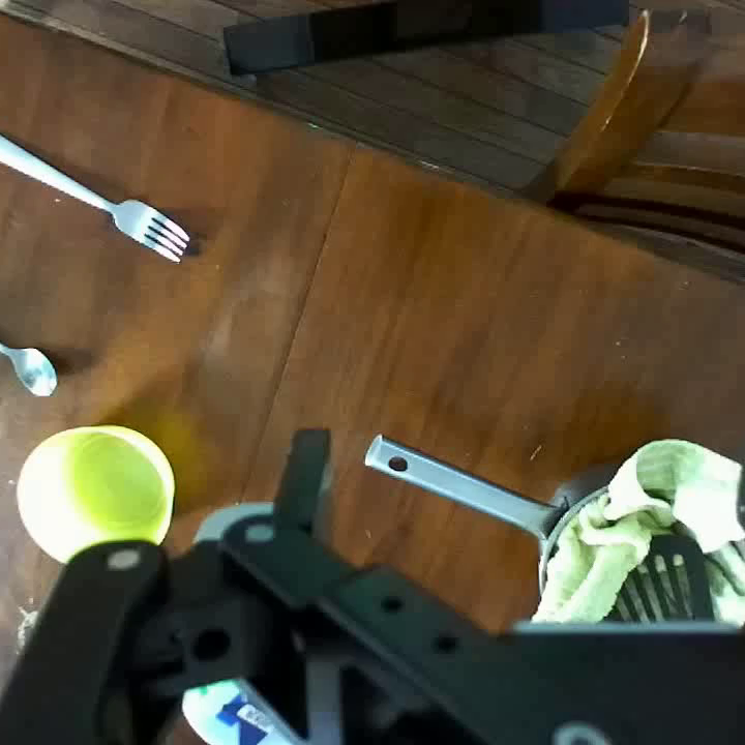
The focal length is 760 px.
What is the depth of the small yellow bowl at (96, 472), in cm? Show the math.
Real size ≈ 12.3 cm
Opposite edges: (19, 506), (172, 473)
Size in the image = √((172 − 19)² + (506 − 473)²) = 157 px
Depth = focal length × real size / size in the image = 760 × 12.3 / 157 = 59.5 cm
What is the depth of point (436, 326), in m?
0.601
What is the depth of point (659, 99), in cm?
43.8
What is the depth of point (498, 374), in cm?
60.7
